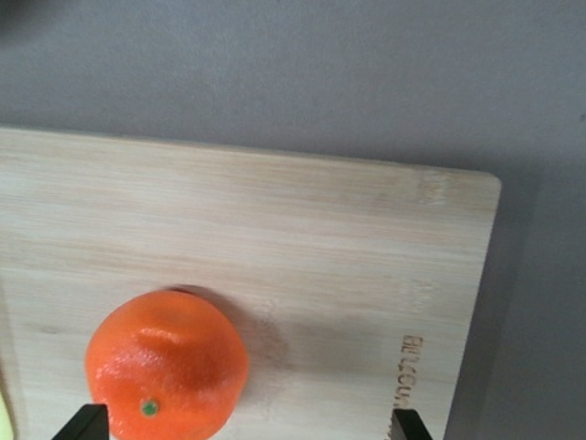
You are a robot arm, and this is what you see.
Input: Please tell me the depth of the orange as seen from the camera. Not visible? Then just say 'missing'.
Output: 19.7 centimeters.
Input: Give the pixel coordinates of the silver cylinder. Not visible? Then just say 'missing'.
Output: missing
